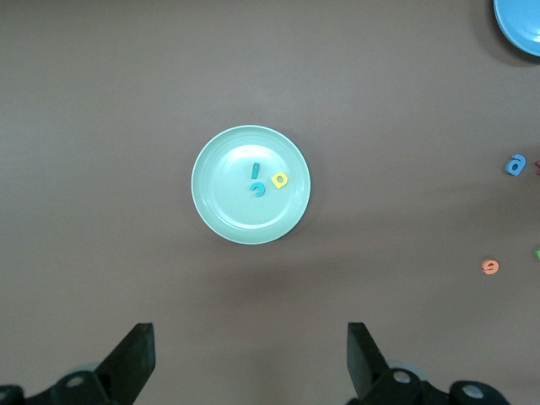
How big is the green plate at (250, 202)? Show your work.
Actual size ~ 19.9 cm
Opposite edges: (251, 125), (251, 244)
Size in the image = 244 - 125 = 119 px
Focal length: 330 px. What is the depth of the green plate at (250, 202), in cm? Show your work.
Depth = focal length * actual size / size in the image = 330 * 19.9 / 119 = 55.2 cm
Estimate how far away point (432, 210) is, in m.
0.567
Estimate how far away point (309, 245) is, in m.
0.580
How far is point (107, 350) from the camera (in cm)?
61.6
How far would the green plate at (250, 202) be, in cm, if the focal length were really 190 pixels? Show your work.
Depth = focal length * actual size / size in the image = 190 * 19.9 / 119 = 31.8 cm
